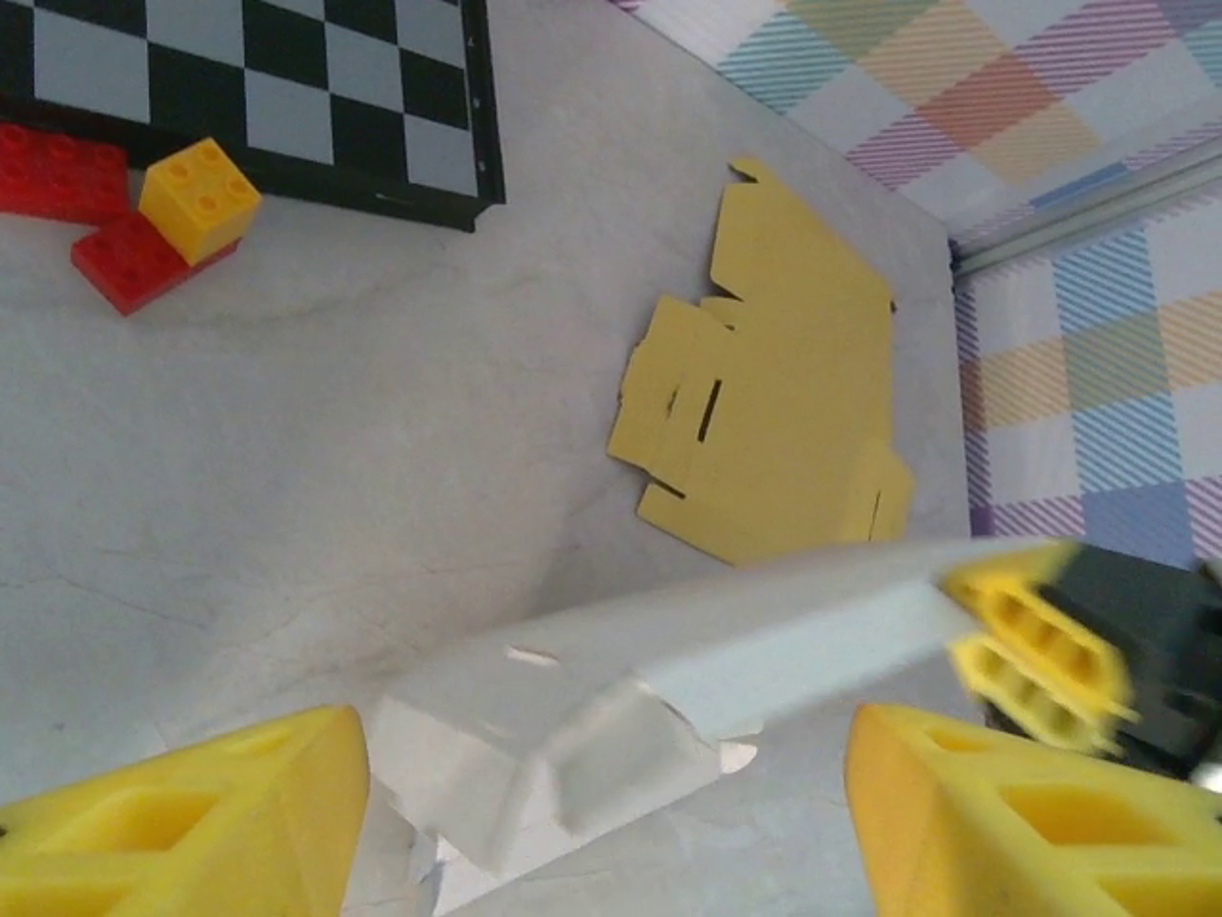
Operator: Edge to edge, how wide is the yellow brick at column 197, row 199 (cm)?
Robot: about 4.5 cm
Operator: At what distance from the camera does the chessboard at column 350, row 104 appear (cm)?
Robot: about 38.2 cm
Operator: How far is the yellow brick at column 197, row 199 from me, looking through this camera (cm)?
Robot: about 31.2 cm
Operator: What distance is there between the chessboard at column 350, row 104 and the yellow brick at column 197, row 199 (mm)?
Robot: about 109 mm
